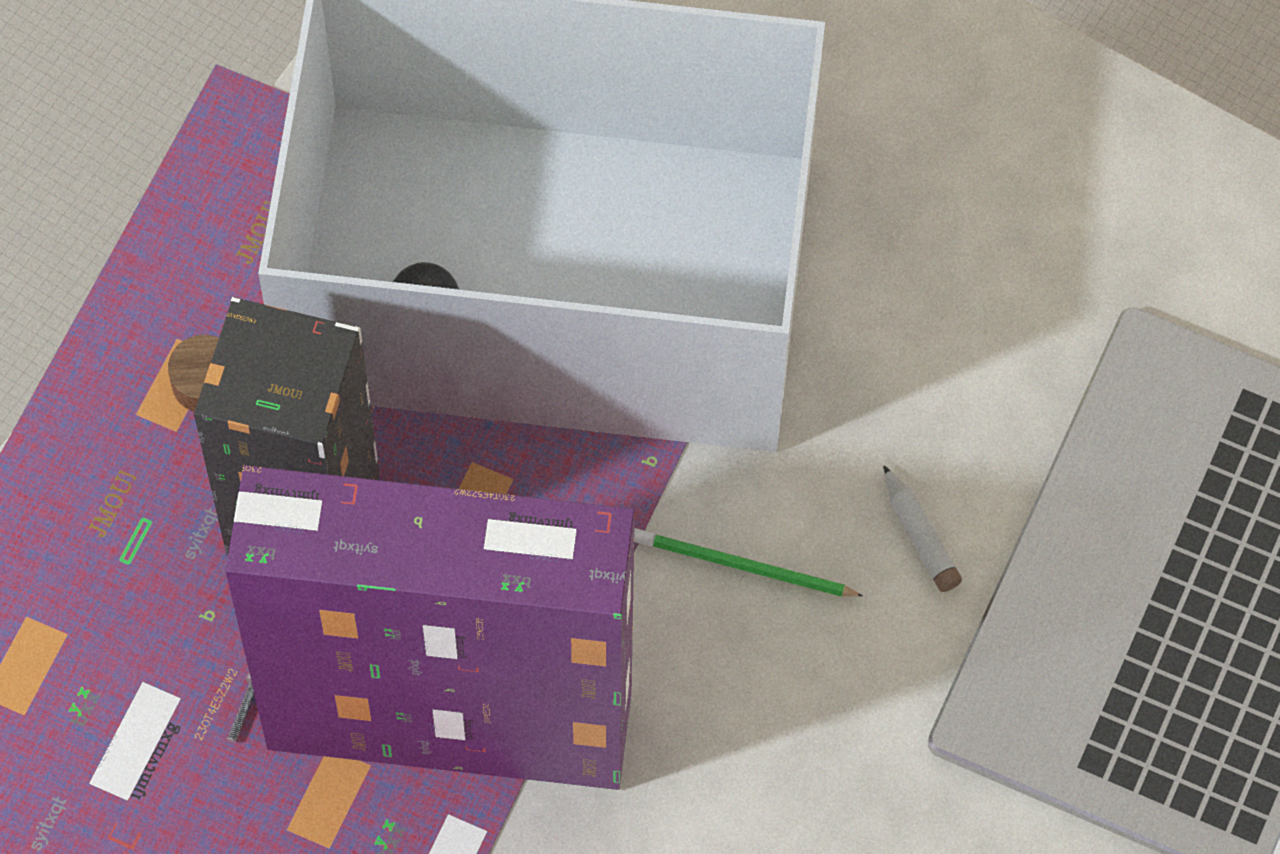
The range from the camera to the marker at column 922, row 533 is 8 feet.
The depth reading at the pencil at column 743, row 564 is 8 feet.
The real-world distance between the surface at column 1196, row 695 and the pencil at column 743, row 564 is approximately 1 foot.
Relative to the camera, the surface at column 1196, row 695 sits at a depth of 8 feet.
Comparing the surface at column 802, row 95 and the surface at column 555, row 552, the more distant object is the surface at column 802, row 95.
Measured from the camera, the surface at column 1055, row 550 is 8 feet away.
